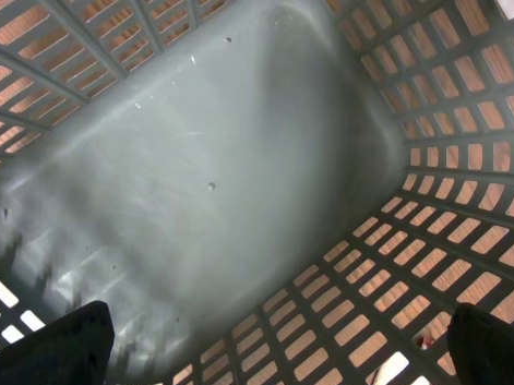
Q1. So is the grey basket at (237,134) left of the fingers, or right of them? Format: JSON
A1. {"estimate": "left"}

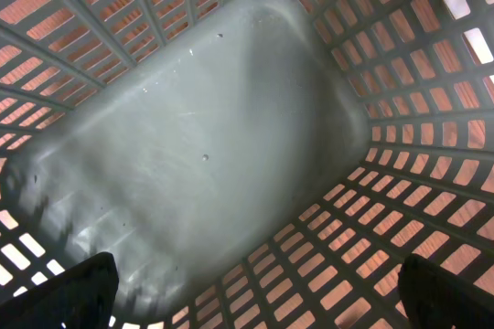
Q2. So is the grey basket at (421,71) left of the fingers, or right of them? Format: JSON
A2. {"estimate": "right"}

